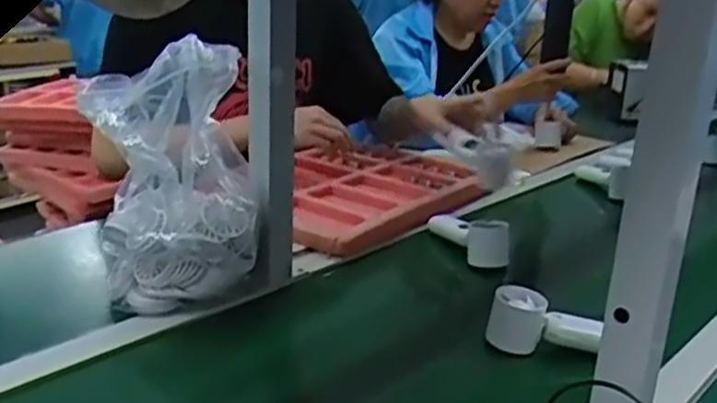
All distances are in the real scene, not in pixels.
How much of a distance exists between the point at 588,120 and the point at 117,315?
1695 mm

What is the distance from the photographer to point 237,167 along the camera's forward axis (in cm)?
81.9

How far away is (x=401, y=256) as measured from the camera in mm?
1062

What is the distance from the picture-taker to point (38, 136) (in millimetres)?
1762

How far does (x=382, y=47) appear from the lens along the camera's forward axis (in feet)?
4.947

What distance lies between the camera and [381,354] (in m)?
1.079

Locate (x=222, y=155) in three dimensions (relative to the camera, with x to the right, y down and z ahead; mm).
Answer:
(-154, -53, 820)

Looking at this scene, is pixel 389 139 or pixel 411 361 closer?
pixel 411 361

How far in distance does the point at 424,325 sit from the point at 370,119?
0.498 m

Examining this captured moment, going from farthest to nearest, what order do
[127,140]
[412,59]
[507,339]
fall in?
[412,59] > [507,339] > [127,140]

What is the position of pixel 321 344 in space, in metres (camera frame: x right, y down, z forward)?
(-0.056, 0.215, 1.089)

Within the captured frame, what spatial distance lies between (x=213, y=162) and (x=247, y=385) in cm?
30.3

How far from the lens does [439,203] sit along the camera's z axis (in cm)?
108.8

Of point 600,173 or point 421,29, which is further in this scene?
point 421,29

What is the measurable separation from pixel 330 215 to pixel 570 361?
1.357 ft

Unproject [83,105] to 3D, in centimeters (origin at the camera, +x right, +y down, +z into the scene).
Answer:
(-26.8, -9.4, 70.5)

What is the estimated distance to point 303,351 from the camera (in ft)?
3.588

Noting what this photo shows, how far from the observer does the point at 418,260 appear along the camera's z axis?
106.8 cm

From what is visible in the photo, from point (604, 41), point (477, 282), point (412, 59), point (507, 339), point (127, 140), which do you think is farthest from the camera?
point (604, 41)

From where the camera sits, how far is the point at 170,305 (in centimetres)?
79.6

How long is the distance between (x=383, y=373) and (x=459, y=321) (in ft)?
0.503

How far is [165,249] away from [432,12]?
98.3 cm

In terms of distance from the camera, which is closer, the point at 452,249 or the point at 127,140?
the point at 127,140
